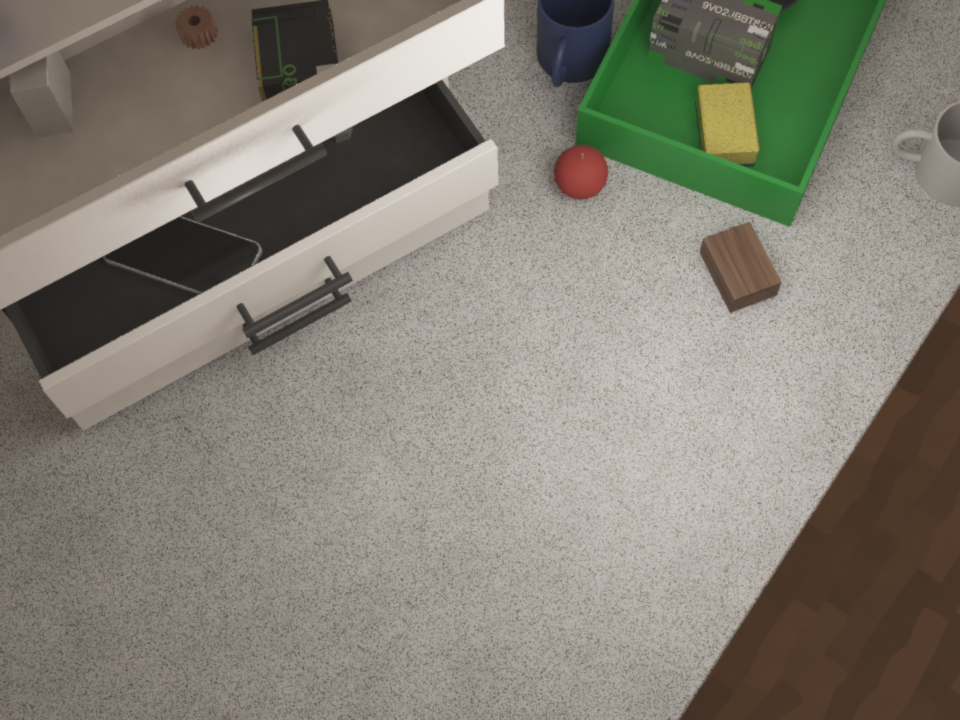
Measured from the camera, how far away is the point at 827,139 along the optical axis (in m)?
1.593

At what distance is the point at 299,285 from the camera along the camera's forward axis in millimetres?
1421

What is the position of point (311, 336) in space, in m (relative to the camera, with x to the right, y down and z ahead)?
(-0.183, -0.026, 1.523)

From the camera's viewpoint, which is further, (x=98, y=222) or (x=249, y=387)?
(x=249, y=387)

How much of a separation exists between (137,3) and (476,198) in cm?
48.4

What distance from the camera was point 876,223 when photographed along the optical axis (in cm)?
155.7

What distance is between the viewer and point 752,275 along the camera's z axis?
149.9 centimetres

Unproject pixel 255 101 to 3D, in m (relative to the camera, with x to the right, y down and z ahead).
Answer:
(-0.194, -0.223, 1.209)

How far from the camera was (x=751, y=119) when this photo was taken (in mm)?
1570

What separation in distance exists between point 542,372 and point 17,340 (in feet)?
1.810

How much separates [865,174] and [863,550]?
96.0cm

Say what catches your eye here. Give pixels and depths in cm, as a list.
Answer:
- box [292, 44]: 119.9 cm
- gear [196, 27]: 121.6 cm

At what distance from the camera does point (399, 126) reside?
150.6cm

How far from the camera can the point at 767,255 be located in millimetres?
1508

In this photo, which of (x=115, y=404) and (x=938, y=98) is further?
(x=938, y=98)

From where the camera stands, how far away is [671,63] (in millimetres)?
1634

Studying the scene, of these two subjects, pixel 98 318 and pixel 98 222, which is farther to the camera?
pixel 98 318

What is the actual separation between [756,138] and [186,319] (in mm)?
660
